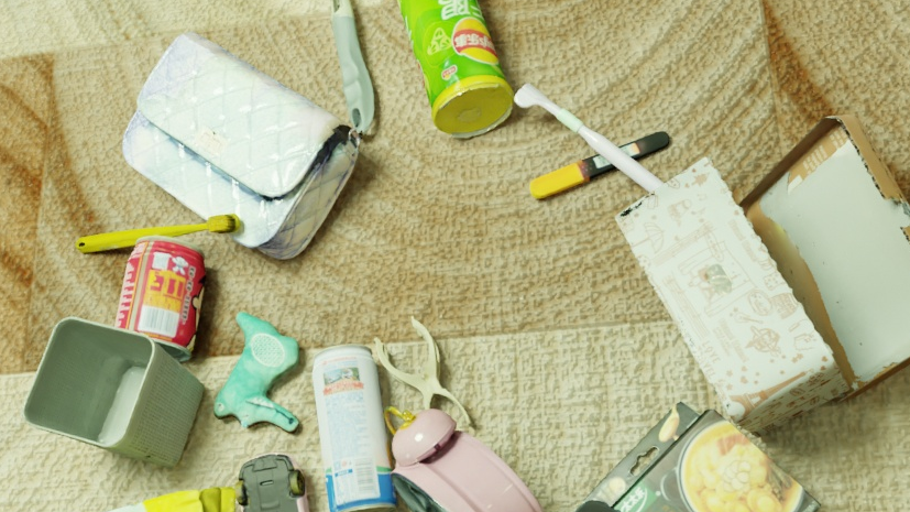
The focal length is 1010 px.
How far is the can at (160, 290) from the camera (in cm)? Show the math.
Edge pixels: (193, 248), (173, 356)
Real size: about 9.3 cm
Size in pixels = sqrt((193 - 173)^2 + (356 - 248)^2) = 110 px
Distance from the camera = focal length * real size / size in pixels = 1010 * 9.3 / 110 = 85.4 cm
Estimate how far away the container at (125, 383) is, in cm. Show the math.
Edge pixels: (38, 366), (196, 418)
Real size: about 13.4 cm
Size in pixels = sqrt((196 - 38)^2 + (418 - 366)^2) = 166 px
Distance from the camera = focal length * real size / size in pixels = 1010 * 13.4 / 166 = 81.5 cm
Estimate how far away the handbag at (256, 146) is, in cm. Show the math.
Edge pixels: (142, 86), (333, 207)
Real size: about 19.5 cm
Size in pixels = sqrt((333 - 142)^2 + (207 - 86)^2) = 226 px
Distance from the camera = focal length * real size / size in pixels = 1010 * 19.5 / 226 = 87.1 cm
